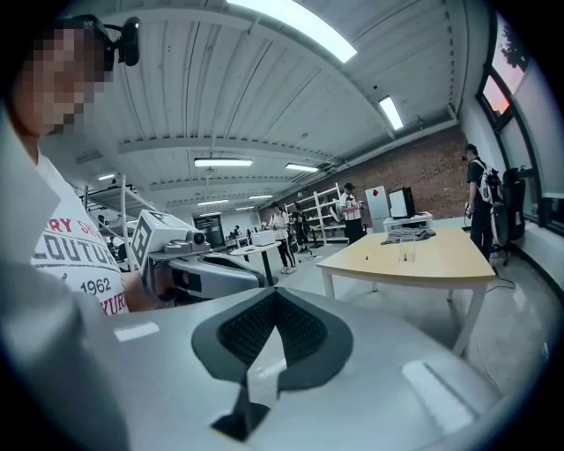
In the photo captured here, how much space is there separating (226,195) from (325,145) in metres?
4.17

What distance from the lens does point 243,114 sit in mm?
1757

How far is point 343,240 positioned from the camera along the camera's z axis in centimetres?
454.9

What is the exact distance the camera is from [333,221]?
4885 millimetres

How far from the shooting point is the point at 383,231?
121.68 inches

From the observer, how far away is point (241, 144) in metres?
2.44

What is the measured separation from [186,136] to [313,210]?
4758 millimetres

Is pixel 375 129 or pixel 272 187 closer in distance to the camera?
pixel 375 129

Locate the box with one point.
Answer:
[407, 250]

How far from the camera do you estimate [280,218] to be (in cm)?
278.6

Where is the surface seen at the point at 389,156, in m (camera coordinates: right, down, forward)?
(3.257, -2.033, 3.046)

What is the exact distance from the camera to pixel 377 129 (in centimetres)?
253.1

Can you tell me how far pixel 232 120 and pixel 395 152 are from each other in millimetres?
4293

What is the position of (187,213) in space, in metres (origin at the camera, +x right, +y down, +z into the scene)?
(-3.727, -0.448, 4.768)

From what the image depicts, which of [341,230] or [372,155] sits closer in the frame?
[372,155]

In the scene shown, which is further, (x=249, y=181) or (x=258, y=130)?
(x=249, y=181)

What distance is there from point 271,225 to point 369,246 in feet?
6.73

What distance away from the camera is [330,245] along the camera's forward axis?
14.880ft
